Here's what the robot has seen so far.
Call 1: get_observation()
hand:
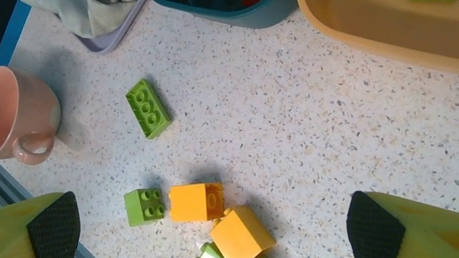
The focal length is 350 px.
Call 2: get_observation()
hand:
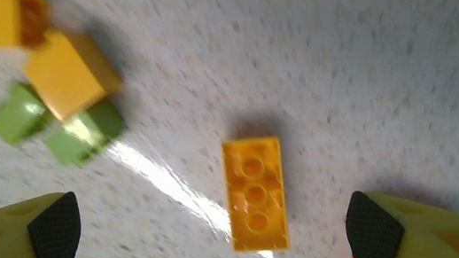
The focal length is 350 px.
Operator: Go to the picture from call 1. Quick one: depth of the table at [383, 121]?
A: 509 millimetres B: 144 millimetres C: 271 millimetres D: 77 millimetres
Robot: C
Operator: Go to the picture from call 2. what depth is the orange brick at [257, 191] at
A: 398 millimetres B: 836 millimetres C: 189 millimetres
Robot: C
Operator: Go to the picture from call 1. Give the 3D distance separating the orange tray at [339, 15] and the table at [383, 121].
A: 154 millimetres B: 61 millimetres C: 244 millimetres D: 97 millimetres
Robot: D
